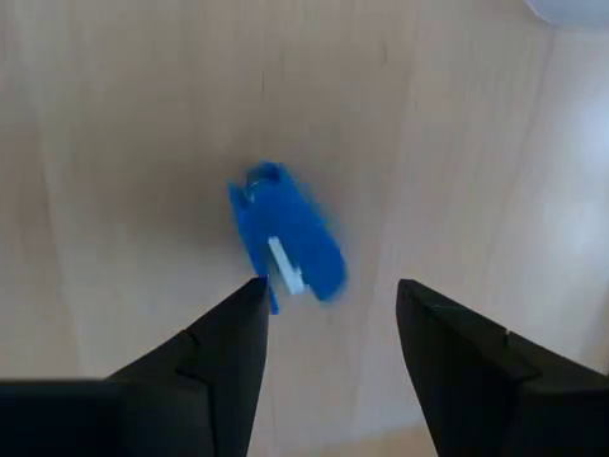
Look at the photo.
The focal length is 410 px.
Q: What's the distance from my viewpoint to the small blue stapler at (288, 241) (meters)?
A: 0.105m
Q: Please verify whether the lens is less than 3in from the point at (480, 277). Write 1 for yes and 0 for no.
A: 0
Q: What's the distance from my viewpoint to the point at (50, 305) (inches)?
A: 4.3in
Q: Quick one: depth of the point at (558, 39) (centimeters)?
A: 12.2cm
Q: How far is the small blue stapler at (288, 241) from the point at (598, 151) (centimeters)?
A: 12.0cm
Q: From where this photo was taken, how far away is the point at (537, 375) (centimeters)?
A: 6.1cm
